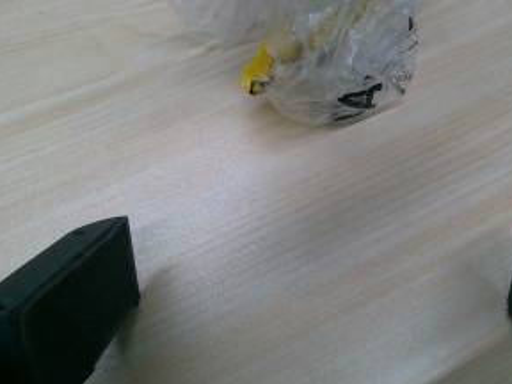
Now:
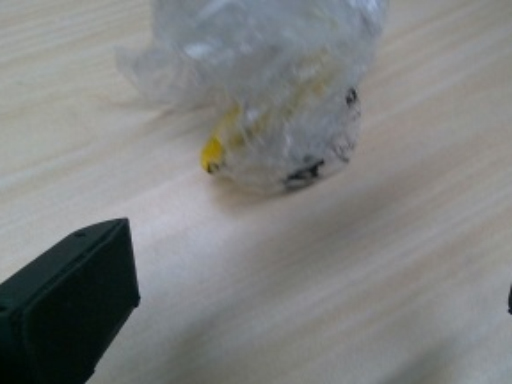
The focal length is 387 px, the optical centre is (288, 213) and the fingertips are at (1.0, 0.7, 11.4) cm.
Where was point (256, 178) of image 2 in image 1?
[307, 100]
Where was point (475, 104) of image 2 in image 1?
out of view
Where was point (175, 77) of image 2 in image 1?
[222, 3]
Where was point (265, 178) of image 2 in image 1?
[318, 99]
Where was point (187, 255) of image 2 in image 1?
[222, 190]
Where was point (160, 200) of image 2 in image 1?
[194, 131]
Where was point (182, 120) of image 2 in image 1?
[224, 54]
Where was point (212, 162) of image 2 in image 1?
[257, 80]
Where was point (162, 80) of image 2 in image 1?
[208, 6]
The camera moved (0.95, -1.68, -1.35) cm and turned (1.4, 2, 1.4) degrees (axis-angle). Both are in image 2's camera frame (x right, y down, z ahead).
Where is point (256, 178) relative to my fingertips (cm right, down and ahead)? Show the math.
Match in image 1: (307, 100)
Lens distortion: small
Without the rotation = (307, 100) rotated by (-1.4, -2, -1.4) degrees = (291, 110)
Disparity in y = 110 - 178 = -68 px
Pixels from centre = 110 - 213 = -103 px
Depth = (focal length · move down - pixels from centre · move ahead) / disparity = (387 · (-1.68) - (-103) · (-1.35)) / (-68) = (-650.16 - 139.05) / (-68) = -789.21 / (-68) = 11.6 cm
Right of the camera = (x - centre x) · depth / focal length = (256 - 288) · 11.6 / 387 = -1.0 cm
Down from the camera = (y - centre y) · depth / focal length = (178 - 213) · 11.6 / 387 = -1.0 cm
From the fingertips = (right, down, depth) - fingertips = (-1.0, -1.0, 11.6) - (1.0, 0.7, 11.4) = (-2.0, -1.7, 0.2) cm
Between the fingers? maybe
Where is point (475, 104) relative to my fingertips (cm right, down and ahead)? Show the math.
Match in image 1: out of view, so can't triangulate
Estimated depth ≈ 15.4 cm
Right of the camera = (x - centre x) · depth / focal length = (475 - 288) · 15.4 / 387 = 7.4 cm
Down from the camera = (y - centre y) · depth / focal length = (104 - 213) · 15.4 / 387 = -4.3 cm
From the fingertips = (right, down, depth) - fingertips = (7.4, -4.3, 15.4) - (1.0, 0.7, 11.4) = (6.4, -5.0, 4.0) cm
Between the fingers? no
